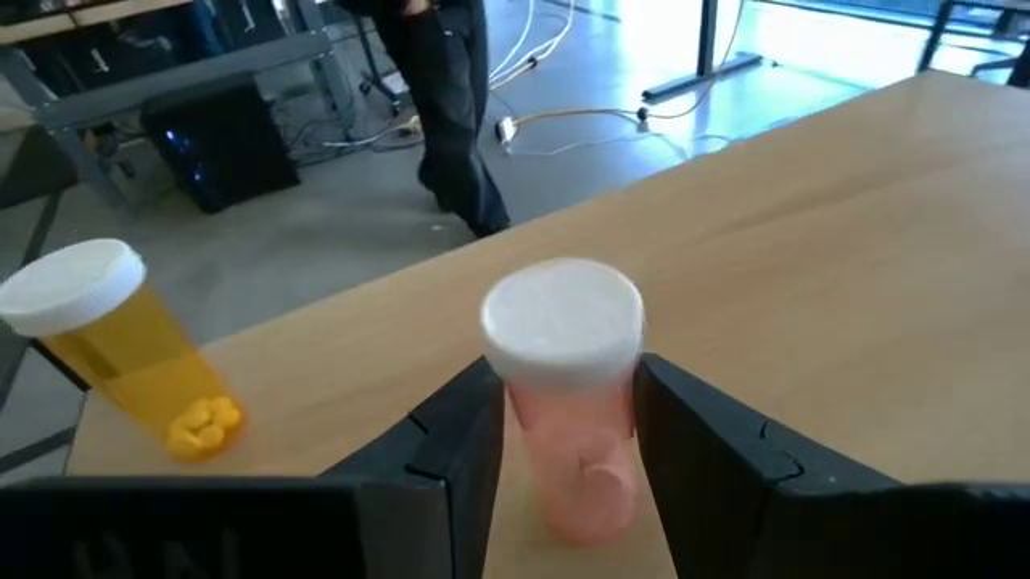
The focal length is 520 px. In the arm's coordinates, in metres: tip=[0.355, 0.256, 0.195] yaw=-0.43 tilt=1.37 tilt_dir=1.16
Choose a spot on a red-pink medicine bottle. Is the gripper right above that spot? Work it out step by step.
Red-pink medicine bottle: at (564, 311)
Going straight down, the gripper lands at: (567, 384)
Error right in the image ≈ 0.001 m
Error up in the image ≈ -0.006 m (measured parallel to the ground, though from here the point appears above the landing spot)
Image right, in the arm's axes = (cos(yaw), sin(yaw)) = (cos(-0.43), sin(-0.43)) = (0.909, -0.417)
Image up, in the arm's axes = (-sin(yaw), cos(yaw)) = (0.417, 0.909)
Move = error right × image right + error up × image up = 0.001 × (0.909, -0.417) + (-0.006) × (0.417, 0.909) = (-0.002, -0.006) m
Goal = tip + move = (0.355, 0.256) + (-0.002, -0.006) = (0.353, 0.250) m
Distance to move = √((-0.002)² + (-0.006)²) = 0.006 m
Lined up (within 0.02 m)? 0.006 < 0.02, so yes
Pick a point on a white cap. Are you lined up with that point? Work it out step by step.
White cap: at (66, 290)
Going straight down, the gripper lands at: (567, 384)
Error right in the image ≈ -0.107 m
Error up in the image ≈ 0.013 m
Image right, in the arm's axes = (cos(yaw), sin(yaw)) = (cos(-0.43), sin(-0.43)) = (0.909, -0.417)
Image up, in the arm's axes = (-sin(yaw), cos(yaw)) = (0.417, 0.909)
Move = error right × image right + error up × image up = -0.107 × (0.909, -0.417) + 0.013 × (0.417, 0.909) = (-0.092, 0.056) m
Goal = tip + move = (0.355, 0.256) + (-0.092, 0.056) = (0.263, 0.312) m
Distance to move = √((-0.092)² + 0.056²) = 0.108 m
Lined up (within 0.02 m)? 0.108 ≥ 0.02, so no
